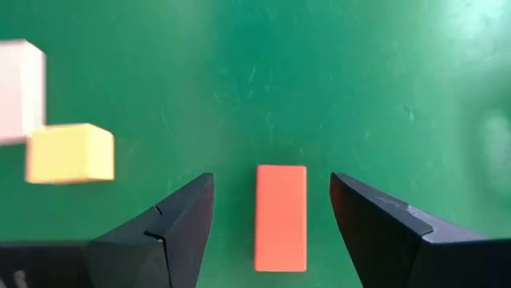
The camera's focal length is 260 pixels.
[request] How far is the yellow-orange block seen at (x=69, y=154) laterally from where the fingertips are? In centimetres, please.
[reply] 10.8 centimetres left.
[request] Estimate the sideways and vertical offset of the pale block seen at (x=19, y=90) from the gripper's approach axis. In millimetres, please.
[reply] 152 millimetres left and 30 millimetres up.
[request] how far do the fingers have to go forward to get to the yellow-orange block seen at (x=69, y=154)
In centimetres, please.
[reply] 2.9 centimetres.
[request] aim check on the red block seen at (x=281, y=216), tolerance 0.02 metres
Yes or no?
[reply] No.
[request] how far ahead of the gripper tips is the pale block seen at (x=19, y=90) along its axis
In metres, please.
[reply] 0.059 metres.
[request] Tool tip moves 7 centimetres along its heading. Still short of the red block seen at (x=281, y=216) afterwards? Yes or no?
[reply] No.
